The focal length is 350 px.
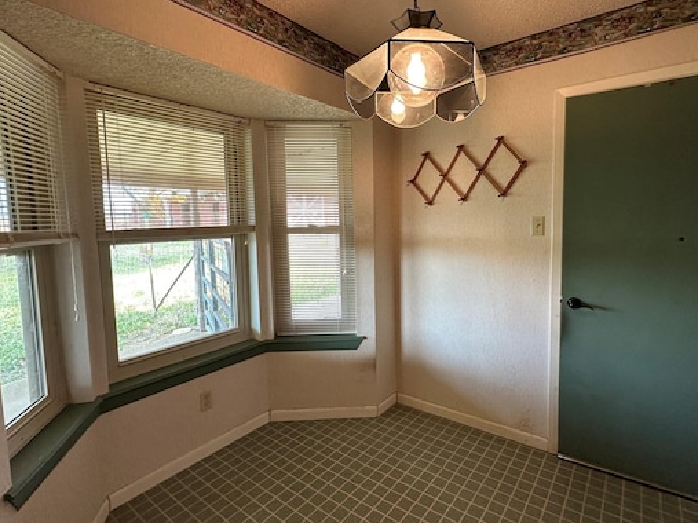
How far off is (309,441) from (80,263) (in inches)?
60.3

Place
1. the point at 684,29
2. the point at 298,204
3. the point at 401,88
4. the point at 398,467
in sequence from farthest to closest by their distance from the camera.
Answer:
the point at 298,204 → the point at 398,467 → the point at 684,29 → the point at 401,88

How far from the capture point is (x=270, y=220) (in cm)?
232

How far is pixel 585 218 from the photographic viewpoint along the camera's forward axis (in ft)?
5.58

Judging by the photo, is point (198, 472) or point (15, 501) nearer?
point (15, 501)

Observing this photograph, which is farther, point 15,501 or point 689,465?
point 689,465

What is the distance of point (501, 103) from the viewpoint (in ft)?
6.26

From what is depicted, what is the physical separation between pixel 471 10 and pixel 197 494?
8.77 feet

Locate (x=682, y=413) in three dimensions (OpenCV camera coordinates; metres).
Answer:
(1.55, 0.71, 1.55)

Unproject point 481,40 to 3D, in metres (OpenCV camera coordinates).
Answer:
(0.73, -1.22, 1.85)

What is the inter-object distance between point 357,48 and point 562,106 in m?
1.17

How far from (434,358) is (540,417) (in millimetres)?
700

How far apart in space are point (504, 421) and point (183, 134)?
98.1 inches

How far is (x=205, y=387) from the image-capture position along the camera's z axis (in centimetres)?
210

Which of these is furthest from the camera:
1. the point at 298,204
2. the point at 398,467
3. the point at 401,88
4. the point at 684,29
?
the point at 298,204

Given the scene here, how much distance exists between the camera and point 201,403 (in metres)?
2.09

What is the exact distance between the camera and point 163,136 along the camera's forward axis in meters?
1.91

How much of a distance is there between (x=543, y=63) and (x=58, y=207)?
2.38 m

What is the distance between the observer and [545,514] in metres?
1.57

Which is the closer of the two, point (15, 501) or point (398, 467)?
point (15, 501)

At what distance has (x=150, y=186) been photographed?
1.89m

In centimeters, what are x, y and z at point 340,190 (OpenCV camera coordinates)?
(-4, -47, 231)

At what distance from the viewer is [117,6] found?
1196 millimetres
